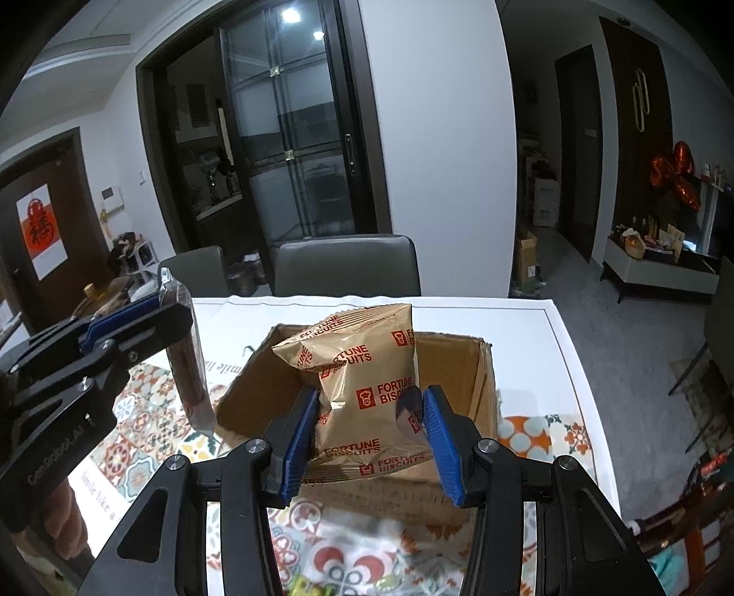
* **pixel x=220, y=227 vs pixel x=189, y=194 farther:** Pixel x=220, y=227.
* **pixel x=246, y=460 vs pixel x=309, y=146 farther:** Pixel x=309, y=146.
* **pixel x=416, y=212 vs pixel x=233, y=433 farther:** Pixel x=416, y=212.
* **3D dist pixel x=220, y=227 to pixel x=233, y=433:** 7.8 ft.
* **estimated depth of pixel x=552, y=146:** 8.0 ft.
